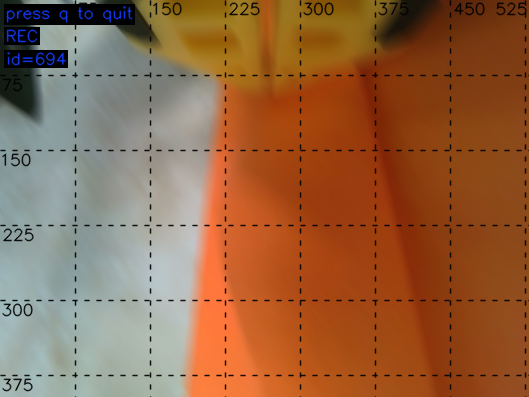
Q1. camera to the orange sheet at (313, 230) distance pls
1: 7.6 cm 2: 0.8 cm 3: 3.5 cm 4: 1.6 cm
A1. 1

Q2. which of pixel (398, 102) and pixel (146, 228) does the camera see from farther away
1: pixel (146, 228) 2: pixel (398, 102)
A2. 1

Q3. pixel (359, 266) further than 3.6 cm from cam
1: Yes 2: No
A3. 1

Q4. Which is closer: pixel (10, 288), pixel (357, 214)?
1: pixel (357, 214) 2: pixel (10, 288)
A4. 1

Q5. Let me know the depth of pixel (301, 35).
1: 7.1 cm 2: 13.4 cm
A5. 1

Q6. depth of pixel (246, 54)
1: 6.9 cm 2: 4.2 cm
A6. 1

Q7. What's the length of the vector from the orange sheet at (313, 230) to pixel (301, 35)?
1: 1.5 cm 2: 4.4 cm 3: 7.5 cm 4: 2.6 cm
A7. 2

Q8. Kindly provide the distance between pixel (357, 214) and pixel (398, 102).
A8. 2.6 cm

